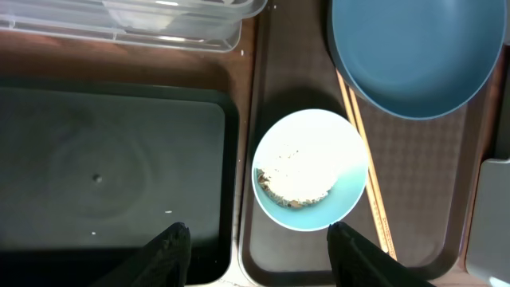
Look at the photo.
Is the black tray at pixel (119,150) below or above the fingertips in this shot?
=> In the shot, the black tray at pixel (119,150) is above the fingertips.
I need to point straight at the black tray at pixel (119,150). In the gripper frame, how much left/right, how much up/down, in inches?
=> It's 5.4in to the left and 1.8in down in the gripper's frame.
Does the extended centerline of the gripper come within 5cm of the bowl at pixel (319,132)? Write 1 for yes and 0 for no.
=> 0
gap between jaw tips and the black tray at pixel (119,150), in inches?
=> Approximately 8.4in.
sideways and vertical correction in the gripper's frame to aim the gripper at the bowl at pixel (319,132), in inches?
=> Aligning the claw with the bowl at pixel (319,132) in the gripper frame takes 2.6in to the right and 1.5in down.
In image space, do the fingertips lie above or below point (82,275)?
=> The fingertips appear above point (82,275) in the photo.
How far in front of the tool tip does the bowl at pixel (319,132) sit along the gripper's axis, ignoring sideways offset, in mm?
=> 182mm more.
